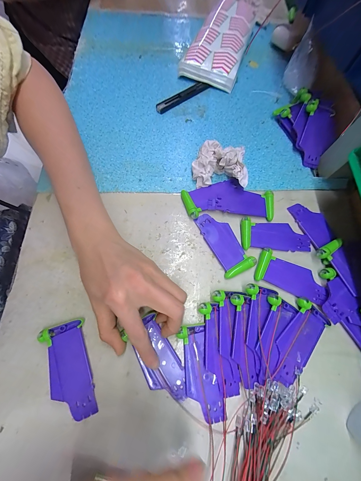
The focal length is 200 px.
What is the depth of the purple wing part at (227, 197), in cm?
28.0
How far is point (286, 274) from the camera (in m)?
0.243
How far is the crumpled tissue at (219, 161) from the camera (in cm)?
28.0
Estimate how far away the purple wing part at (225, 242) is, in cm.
26.0
